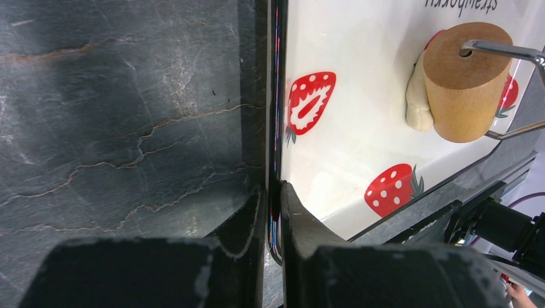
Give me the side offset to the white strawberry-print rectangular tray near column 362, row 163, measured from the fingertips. About 6.3 centimeters to the right, I think.
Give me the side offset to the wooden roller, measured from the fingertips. About 11.5 centimeters to the right, I think.
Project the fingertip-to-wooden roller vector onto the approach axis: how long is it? 5.9 centimeters forward.
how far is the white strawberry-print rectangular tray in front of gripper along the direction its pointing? 4.0 centimeters along the approach axis.
